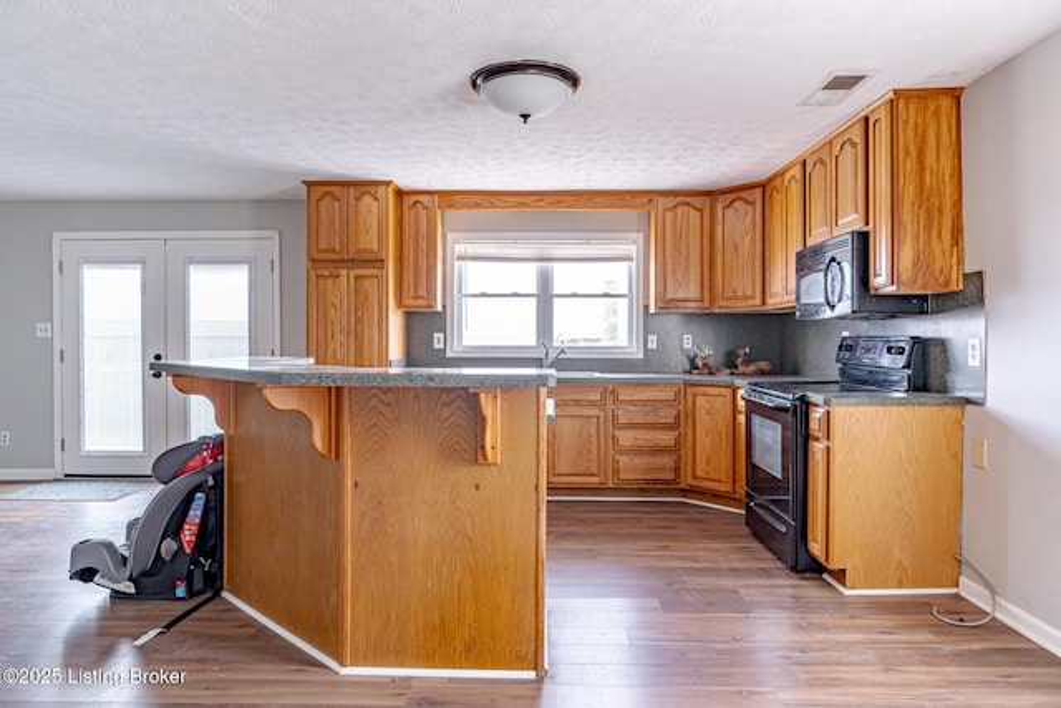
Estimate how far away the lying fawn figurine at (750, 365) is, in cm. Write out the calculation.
Edge pixels: (732, 369), (773, 369)
Real size: about 30.1 cm
Size in the image = 773 - 732 = 41 px
Focal length: about 620 px
Distance from the camera = focal length * real size / size in the image = 620 * 30.1 / 41 = 455.2 cm
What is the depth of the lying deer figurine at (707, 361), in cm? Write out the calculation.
Edge pixels: (692, 363), (732, 363)
Real size: about 30.9 cm
Size in the image = 732 - 692 = 40 px
Distance from the camera = focal length * real size / size in the image = 620 * 30.9 / 40 = 478.9 cm
